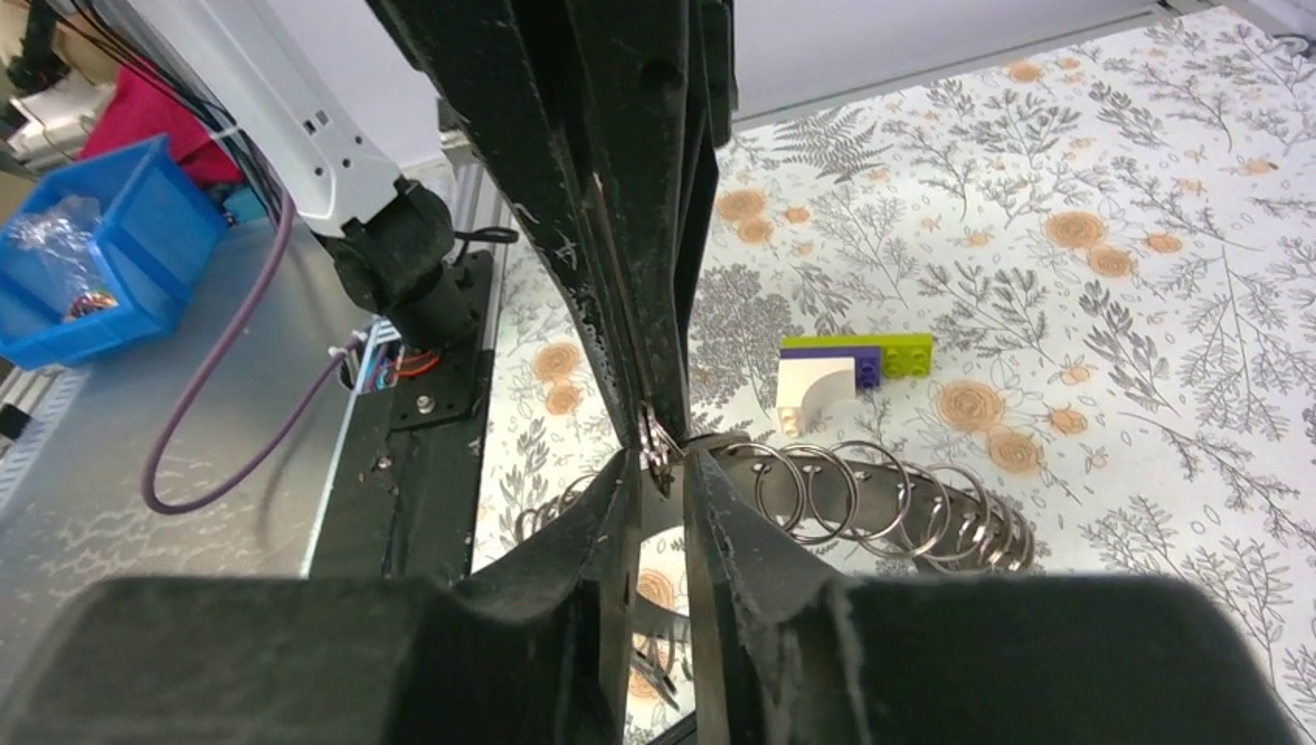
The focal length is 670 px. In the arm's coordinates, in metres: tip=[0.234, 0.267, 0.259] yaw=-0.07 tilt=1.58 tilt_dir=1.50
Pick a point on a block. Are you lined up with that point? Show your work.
Block: at (815, 381)
Going straight down, the gripper lands at: (672, 488)
Error right in the picture ≈ 0.045 m
Error up in the picture ≈ 0.195 m
Picture right, in the arm's axes = (cos(yaw), sin(yaw)) = (cos(-0.07), sin(-0.07)) = (0.998, -0.070)
Picture up, in the arm's axes = (-sin(yaw), cos(yaw)) = (0.070, 0.998)
Move = error right * picture right + error up * picture up = 0.045 * (0.998, -0.070) + 0.195 * (0.070, 0.998) = (0.059, 0.191) m
New position = tip + move = (0.234, 0.267) + (0.059, 0.191) = (0.293, 0.458) m
Distance to move = sqrt(0.059^2 + 0.191^2) = 0.200 m
Lined up (within 0.02 m)? 0.200 >= 0.02, so no
